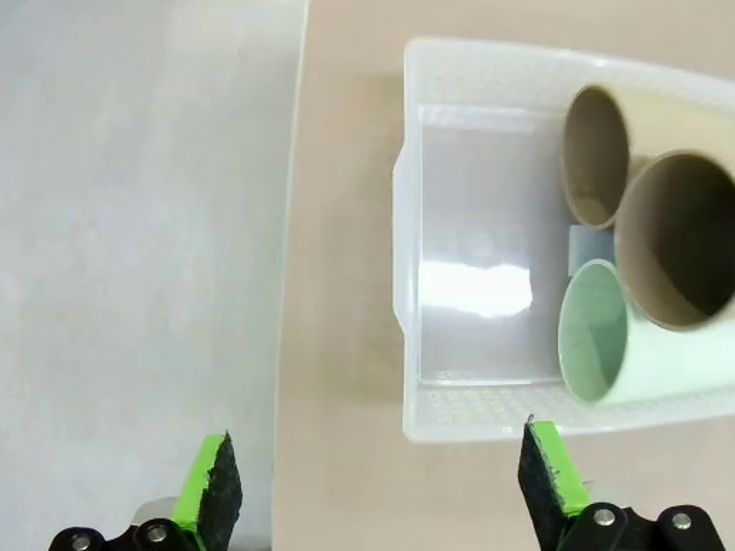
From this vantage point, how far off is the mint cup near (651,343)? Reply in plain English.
The mint cup near (651,343) sits 25.1 cm from the camera.
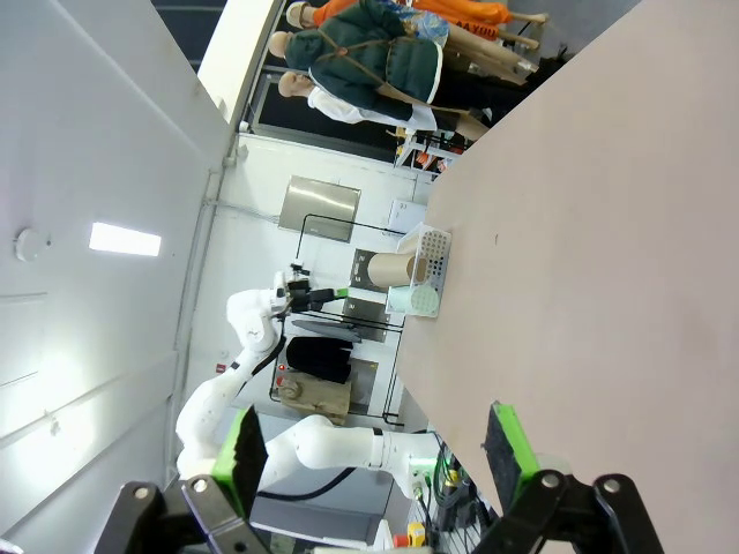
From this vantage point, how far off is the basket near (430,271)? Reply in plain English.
The basket near (430,271) sits 90.4 cm from the camera.
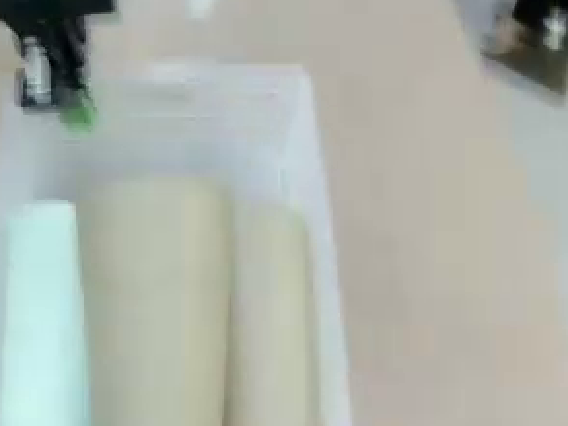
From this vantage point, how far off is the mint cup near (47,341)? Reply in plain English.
The mint cup near (47,341) sits 36.1 cm from the camera.
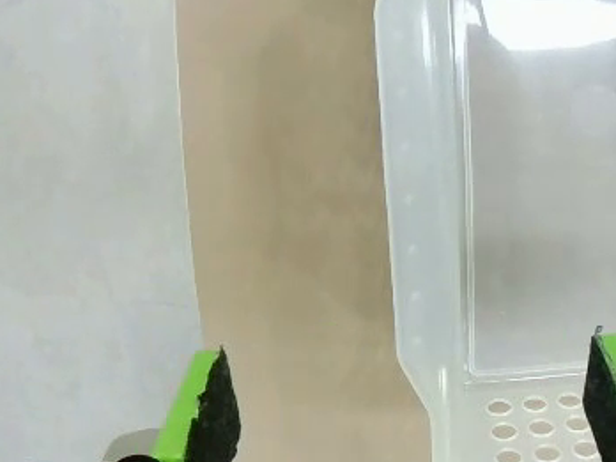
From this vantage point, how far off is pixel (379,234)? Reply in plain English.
Pixel (379,234) sits 20.2 cm from the camera.
